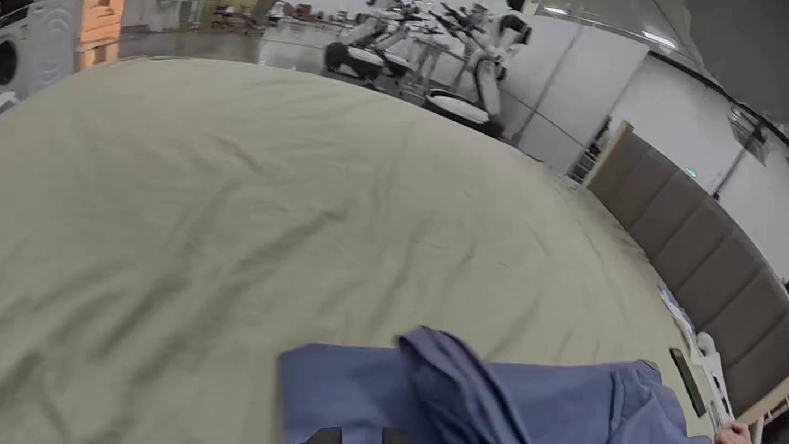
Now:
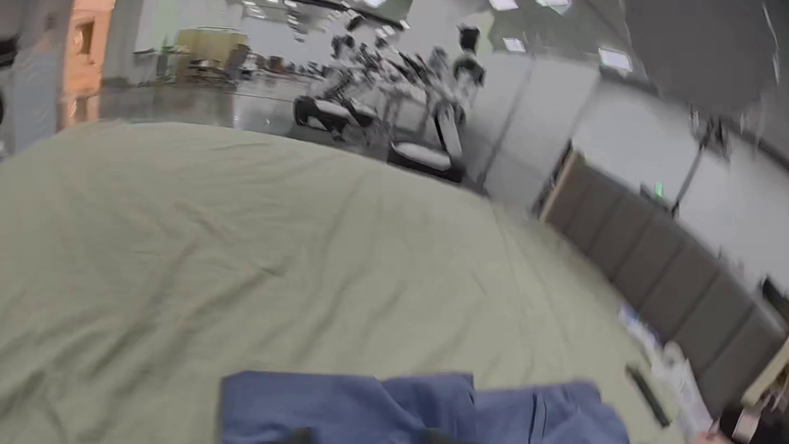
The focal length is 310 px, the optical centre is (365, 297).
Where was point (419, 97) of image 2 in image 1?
[457, 51]
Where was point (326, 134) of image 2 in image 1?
[358, 81]
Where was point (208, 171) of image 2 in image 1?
[244, 105]
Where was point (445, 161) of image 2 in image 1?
[484, 116]
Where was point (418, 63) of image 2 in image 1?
[462, 15]
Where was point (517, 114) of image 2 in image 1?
[559, 76]
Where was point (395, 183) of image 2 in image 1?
[446, 132]
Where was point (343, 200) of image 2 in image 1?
[397, 143]
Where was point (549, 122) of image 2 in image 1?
[592, 88]
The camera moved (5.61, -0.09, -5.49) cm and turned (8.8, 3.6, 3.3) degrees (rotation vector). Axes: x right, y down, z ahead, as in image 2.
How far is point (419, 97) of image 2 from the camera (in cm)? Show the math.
Same point in image 1: (457, 51)
Lens distortion: too large to triangulate
Depth ≈ 331.5 cm
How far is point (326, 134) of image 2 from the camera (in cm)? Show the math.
Same point in image 1: (358, 81)
Lens distortion: too large to triangulate
Depth ≈ 348.7 cm
